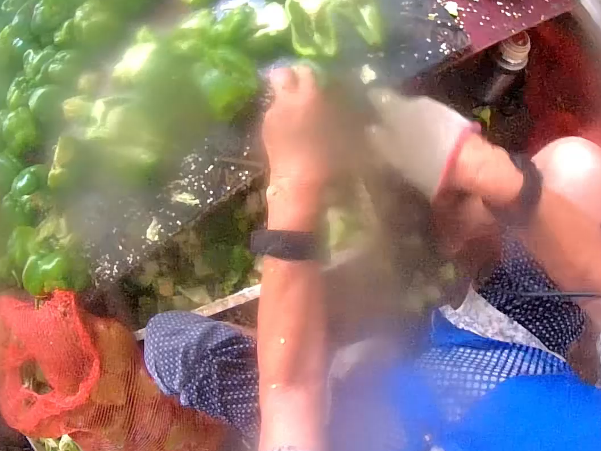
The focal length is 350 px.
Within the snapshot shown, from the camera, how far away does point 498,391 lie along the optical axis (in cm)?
23.7

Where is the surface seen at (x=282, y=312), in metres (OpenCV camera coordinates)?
(-0.017, 0.077, 0.304)

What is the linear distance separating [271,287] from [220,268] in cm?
26.1

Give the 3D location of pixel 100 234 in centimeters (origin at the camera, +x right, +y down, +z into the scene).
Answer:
(-31.8, 1.8, 48.7)

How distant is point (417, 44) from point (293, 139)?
238mm

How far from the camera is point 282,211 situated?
0.31 m

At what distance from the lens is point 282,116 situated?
31.4 cm

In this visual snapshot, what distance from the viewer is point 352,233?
1.620ft

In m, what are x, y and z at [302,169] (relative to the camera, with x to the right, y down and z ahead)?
(0.001, -0.049, 0.305)

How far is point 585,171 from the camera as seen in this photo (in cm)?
27.0

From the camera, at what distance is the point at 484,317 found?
392 mm

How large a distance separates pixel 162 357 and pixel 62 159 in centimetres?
36.1

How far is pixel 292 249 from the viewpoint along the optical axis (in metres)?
0.31

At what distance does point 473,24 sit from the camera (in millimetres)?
387

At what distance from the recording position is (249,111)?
16.92 inches
